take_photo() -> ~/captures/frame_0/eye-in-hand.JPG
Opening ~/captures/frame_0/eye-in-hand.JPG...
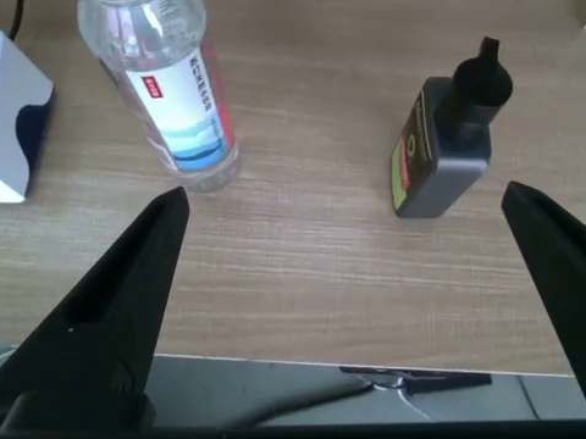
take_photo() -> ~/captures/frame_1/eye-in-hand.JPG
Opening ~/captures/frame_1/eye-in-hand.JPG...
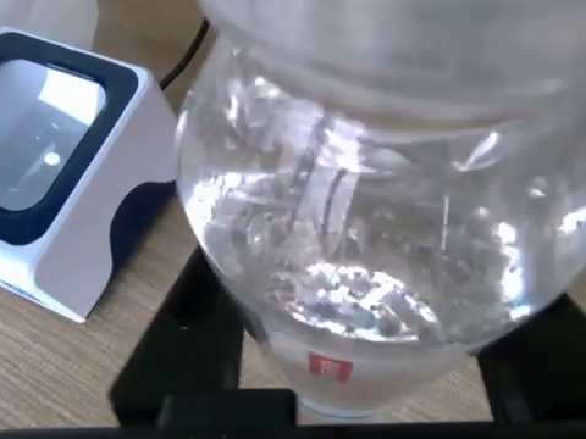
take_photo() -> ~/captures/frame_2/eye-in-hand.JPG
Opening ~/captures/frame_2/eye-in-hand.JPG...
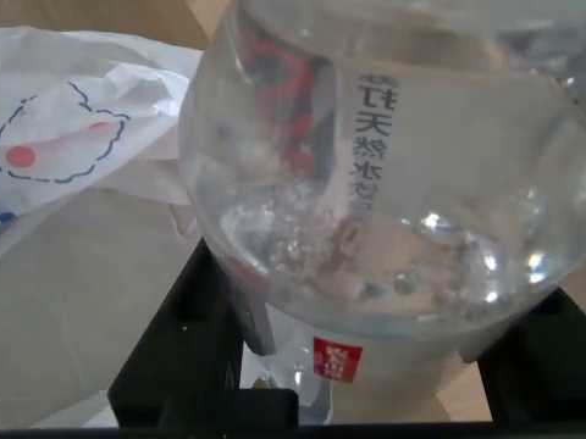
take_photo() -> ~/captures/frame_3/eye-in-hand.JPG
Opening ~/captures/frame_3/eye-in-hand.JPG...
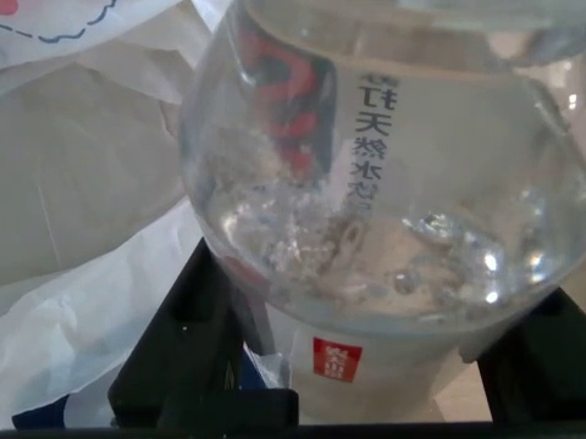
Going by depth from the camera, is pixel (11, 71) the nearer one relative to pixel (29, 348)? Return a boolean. False
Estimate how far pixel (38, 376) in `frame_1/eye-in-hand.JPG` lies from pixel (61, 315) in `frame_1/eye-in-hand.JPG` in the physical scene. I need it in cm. ~2.8 centimeters
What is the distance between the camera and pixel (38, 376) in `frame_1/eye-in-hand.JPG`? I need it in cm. ~18.7 centimeters
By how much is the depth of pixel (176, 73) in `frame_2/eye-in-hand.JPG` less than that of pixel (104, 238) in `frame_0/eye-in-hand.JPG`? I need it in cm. 4.9 centimeters
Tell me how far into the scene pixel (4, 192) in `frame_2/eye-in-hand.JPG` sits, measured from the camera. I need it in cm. ~22.9 centimeters
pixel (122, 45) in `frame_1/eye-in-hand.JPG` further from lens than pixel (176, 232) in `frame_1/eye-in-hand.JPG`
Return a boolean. True
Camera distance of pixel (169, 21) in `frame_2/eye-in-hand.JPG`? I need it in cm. ~45.0 centimeters
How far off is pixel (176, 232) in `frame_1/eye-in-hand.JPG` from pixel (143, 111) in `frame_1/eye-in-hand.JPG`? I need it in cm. ~6.8 centimeters
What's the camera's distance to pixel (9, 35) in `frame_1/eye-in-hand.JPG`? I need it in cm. ~18.6 centimeters
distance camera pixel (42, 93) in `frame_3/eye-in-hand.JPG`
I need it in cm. ~23.3 centimeters
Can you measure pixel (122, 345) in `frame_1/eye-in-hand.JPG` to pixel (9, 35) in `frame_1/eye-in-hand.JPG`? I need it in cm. ~15.2 centimeters
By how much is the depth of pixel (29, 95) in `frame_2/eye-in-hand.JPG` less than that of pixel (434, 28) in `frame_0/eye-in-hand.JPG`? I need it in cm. 16.8 centimeters
